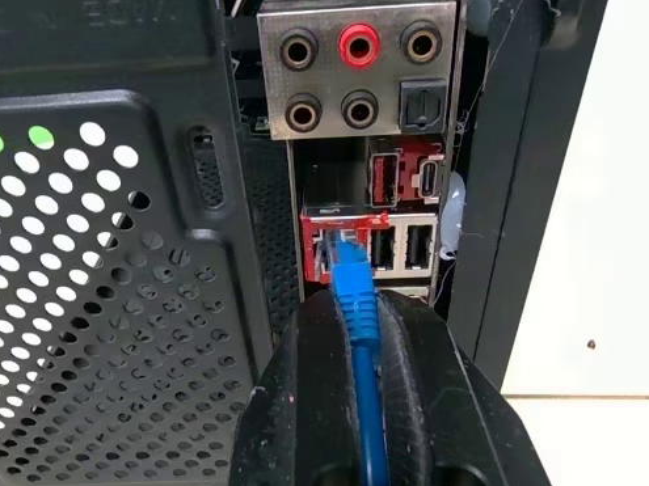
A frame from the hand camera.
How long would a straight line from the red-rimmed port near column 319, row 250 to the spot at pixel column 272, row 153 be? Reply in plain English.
About 2.7 cm.
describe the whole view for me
Black gripper fingers are around a blue cable whose connector is at a port on the back of a computer. Above it are more ports and a metal panel with five round audio jacks, one of them red. A black perforated panel fills the left side, and a white surface shows on the right.
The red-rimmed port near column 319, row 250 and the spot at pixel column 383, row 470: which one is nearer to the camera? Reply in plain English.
Pretty sure it's the spot at pixel column 383, row 470.
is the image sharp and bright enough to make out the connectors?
Yes, well lit and mostly sharp, slightly soft
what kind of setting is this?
It's a close-up of the back of a black computer case, next to a plain white surface.
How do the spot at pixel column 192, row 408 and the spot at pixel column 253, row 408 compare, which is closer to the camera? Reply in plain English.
The closer one is the spot at pixel column 253, row 408.
